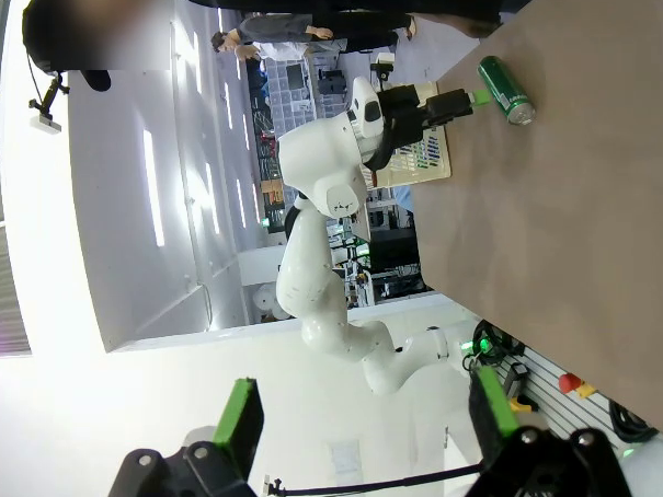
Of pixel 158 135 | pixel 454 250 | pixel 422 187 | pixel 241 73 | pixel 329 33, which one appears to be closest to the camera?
pixel 454 250

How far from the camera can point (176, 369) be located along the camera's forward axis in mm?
2053

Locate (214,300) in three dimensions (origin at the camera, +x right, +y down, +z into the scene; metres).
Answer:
(-1.362, 0.599, 4.444)

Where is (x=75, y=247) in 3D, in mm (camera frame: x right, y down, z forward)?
(-1531, -11, 2029)

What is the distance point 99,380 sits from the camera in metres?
2.06

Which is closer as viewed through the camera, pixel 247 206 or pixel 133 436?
pixel 133 436

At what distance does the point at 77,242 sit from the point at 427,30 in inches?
116.74

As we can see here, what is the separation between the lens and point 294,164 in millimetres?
607

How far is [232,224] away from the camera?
589.3 centimetres

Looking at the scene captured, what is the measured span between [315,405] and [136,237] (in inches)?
73.58

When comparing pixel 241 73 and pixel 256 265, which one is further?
pixel 241 73

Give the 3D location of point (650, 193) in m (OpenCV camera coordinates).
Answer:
(0.345, -0.062, 0.329)

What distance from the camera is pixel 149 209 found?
3173 mm

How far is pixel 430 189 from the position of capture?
112.8 cm

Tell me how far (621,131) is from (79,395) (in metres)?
2.83

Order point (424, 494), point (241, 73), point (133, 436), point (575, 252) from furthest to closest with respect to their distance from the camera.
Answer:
1. point (241, 73)
2. point (133, 436)
3. point (424, 494)
4. point (575, 252)

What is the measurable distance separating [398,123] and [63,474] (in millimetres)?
3190

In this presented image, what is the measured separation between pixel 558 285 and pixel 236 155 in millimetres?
6209

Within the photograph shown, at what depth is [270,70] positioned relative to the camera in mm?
6263

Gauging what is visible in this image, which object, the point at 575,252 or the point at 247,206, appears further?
the point at 247,206

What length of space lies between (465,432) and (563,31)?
51.71 inches

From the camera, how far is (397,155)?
3.049 feet

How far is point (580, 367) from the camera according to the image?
19.39 inches
